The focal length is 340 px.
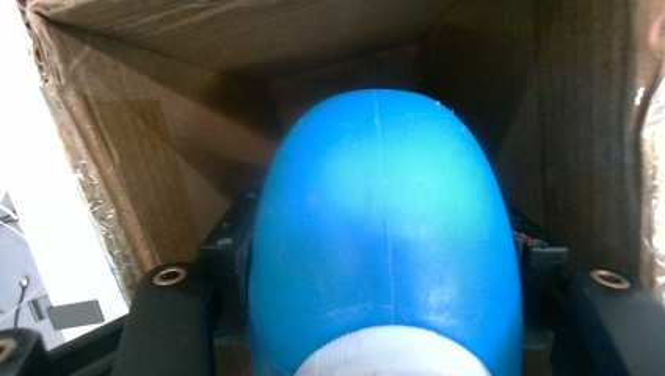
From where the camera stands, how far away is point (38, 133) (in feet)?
0.82

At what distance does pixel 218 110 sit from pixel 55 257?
24.7cm

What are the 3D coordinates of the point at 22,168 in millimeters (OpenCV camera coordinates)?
(-236, -16, 257)

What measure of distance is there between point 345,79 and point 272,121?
52 mm

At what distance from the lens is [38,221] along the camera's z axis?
26.6cm

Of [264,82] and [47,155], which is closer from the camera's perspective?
[264,82]

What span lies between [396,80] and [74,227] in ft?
0.88

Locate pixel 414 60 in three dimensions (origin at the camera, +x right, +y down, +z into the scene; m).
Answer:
(0.049, -0.077, 0.202)

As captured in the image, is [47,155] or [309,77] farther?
[47,155]

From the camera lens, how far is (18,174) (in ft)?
0.85

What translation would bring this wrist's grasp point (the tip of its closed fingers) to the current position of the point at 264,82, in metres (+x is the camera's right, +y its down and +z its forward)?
(-0.048, -0.068, 0.078)

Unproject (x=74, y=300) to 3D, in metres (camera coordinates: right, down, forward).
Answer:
(-0.215, 0.093, 0.281)

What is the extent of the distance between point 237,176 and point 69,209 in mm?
209

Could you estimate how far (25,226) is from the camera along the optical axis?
10.56 inches

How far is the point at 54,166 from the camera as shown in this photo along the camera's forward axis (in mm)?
255

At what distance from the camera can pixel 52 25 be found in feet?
0.20

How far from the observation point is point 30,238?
0.27m

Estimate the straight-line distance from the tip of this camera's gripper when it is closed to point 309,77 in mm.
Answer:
122

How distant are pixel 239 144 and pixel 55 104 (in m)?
0.08

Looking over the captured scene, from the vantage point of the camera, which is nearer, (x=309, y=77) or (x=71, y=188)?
(x=309, y=77)

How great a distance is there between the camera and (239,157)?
0.14 metres

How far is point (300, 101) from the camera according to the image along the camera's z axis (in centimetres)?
21.2

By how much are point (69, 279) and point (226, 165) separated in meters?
0.24
